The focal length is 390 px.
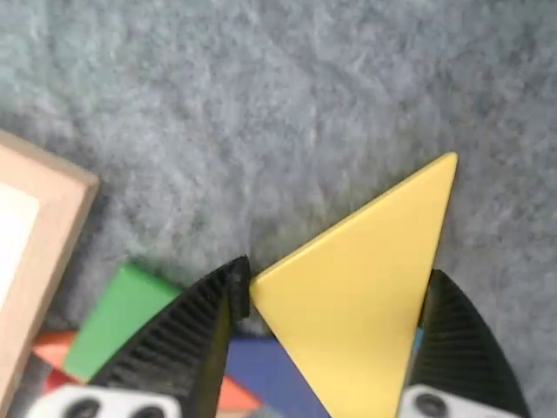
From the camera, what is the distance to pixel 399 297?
11.4 centimetres

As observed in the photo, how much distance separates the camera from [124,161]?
0.113m

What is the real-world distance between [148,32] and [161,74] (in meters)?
0.010

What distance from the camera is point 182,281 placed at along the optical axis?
126 millimetres

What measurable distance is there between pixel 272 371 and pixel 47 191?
0.288 feet

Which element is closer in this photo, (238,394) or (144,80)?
(144,80)

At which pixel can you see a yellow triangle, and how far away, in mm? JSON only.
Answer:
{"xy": [365, 279], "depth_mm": 113}

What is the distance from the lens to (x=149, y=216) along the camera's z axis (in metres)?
0.119

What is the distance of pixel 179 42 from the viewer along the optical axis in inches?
4.06

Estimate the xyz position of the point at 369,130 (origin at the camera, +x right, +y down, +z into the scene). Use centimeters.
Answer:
(2.7, -2.1, 11.1)

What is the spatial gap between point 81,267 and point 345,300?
0.082m

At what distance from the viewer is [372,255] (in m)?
0.111

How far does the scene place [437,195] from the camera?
10.5 centimetres

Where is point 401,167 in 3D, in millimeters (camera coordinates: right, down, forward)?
(37, -11, 115)

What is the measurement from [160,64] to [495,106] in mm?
92

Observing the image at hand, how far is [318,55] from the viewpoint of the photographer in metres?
0.105
